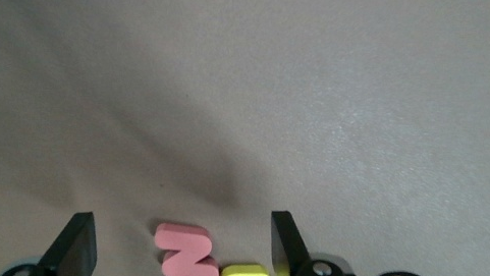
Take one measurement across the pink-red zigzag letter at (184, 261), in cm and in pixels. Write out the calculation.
Real size ≈ 2.1 cm
Endpoints: (162, 267), (208, 255)
Size in the image = √((208 - 162)² + (267 - 255)²) = 48 px
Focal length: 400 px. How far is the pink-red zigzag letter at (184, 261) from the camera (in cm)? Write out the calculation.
Depth = focal length × real size / size in the image = 400 × 2.1 / 48 = 17.5 cm
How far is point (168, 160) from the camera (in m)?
0.180
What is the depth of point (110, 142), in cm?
18.0
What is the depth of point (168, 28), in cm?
17.7
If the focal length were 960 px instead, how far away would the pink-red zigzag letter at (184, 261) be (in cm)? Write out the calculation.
Depth = focal length × real size / size in the image = 960 × 2.1 / 48 = 42.0 cm
